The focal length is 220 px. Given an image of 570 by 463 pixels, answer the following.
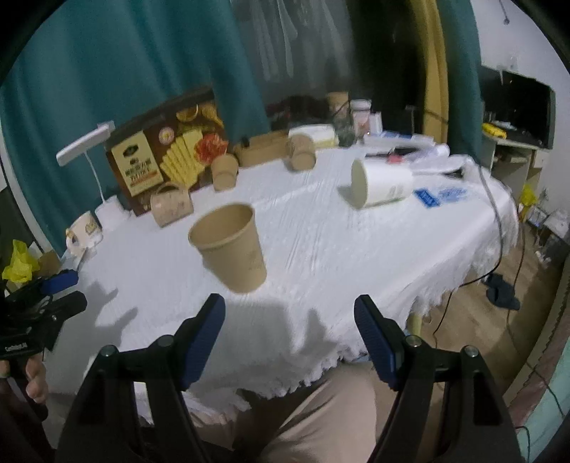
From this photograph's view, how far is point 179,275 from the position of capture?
11.57 inches

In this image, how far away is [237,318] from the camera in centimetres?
21.9

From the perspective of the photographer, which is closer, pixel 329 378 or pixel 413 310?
pixel 413 310

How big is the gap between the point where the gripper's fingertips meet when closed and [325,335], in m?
0.090

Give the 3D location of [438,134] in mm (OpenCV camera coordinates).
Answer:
(668, -466, 721)

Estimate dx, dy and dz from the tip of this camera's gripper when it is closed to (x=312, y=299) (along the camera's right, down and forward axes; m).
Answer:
(0.024, 0.027, 0.091)

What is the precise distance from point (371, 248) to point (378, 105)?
109.0 centimetres

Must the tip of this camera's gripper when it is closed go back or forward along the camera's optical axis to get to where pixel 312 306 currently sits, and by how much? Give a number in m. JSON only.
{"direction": "forward", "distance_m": 0.085}

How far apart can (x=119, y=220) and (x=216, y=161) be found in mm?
366

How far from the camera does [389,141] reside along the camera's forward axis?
1.562 ft

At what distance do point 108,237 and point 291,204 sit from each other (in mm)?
535

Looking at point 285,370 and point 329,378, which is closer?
point 285,370

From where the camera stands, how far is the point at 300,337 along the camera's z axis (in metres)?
0.190

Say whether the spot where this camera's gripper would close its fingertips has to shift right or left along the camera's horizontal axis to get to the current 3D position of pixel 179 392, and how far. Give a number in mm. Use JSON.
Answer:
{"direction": "left", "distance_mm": 37}

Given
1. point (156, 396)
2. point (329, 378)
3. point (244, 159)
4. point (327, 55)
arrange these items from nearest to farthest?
1. point (156, 396)
2. point (329, 378)
3. point (244, 159)
4. point (327, 55)

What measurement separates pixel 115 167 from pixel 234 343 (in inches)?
21.86

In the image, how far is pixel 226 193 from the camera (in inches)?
18.80

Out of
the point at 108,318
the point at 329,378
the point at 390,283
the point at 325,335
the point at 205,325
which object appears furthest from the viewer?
the point at 329,378

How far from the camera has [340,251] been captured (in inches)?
10.40

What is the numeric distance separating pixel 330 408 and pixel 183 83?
858 millimetres

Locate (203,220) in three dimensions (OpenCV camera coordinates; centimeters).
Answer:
(-9.5, -2.0, 23.4)

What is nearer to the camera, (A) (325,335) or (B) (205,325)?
(B) (205,325)

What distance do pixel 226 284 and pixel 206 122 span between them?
16.61 inches

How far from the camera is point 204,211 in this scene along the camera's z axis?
435 millimetres

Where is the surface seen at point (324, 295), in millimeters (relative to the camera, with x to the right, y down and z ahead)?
(38, 59, 221)

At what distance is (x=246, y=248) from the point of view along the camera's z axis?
207 mm

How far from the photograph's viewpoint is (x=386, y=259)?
23.6 cm
